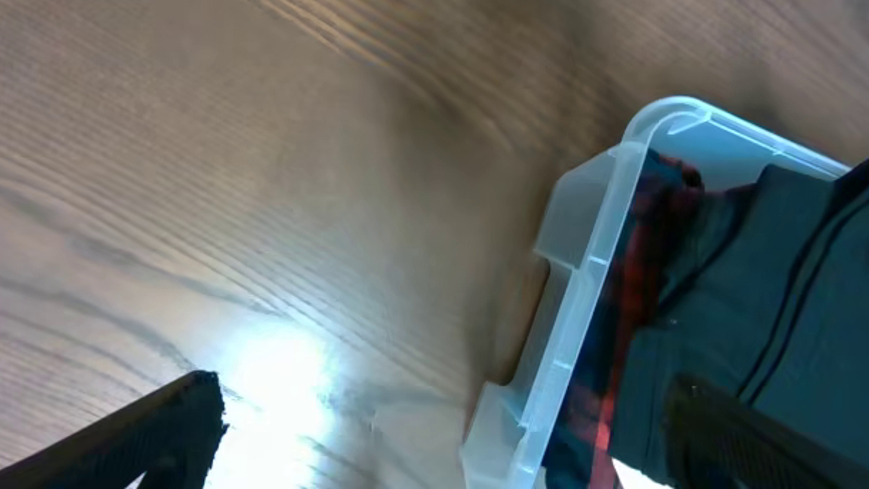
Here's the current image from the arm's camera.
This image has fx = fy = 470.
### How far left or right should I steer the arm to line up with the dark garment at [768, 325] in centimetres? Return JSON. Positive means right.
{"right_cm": 15}

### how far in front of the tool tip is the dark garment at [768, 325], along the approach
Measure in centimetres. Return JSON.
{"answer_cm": 10}

